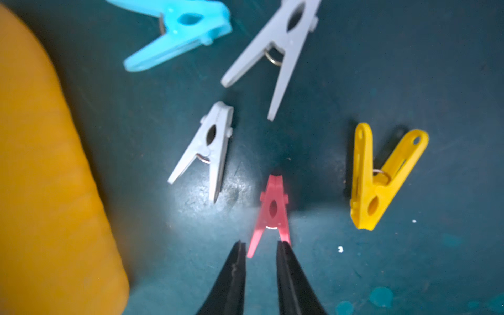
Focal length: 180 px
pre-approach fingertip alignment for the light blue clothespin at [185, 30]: 2 inches to the left and 4 inches up.
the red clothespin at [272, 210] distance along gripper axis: 1 inch.
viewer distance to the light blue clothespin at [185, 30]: 3 inches.
